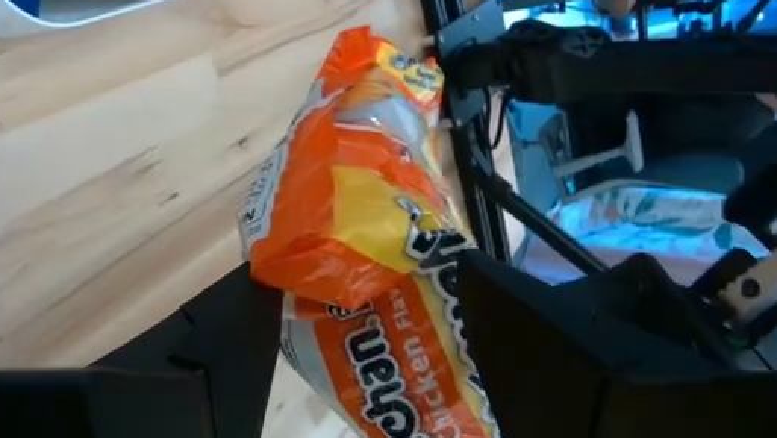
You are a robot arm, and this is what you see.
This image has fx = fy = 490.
Relative to the jaws, the side-to-side position of the packet located at column 353, row 232 is 0.005 m to the left.
In the gripper frame, the vertical correction needed to align with the packet located at column 353, row 232 is 0.016 m up.
